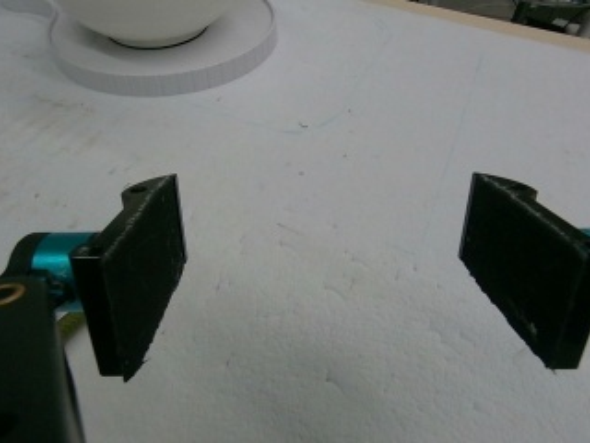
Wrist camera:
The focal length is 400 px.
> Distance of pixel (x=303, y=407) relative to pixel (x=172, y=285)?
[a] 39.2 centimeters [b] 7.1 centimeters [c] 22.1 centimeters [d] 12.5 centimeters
[b]
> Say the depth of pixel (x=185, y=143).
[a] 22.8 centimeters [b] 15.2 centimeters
[a]
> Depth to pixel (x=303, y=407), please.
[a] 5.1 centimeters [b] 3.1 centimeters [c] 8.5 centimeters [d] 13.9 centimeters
[d]
